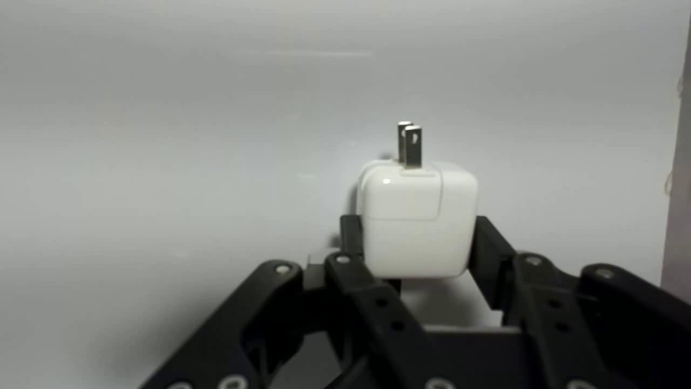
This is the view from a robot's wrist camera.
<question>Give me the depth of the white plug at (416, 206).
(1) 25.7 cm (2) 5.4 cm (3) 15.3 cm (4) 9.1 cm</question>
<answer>(3)</answer>
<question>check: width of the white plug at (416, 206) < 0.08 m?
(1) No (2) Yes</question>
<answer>(2)</answer>
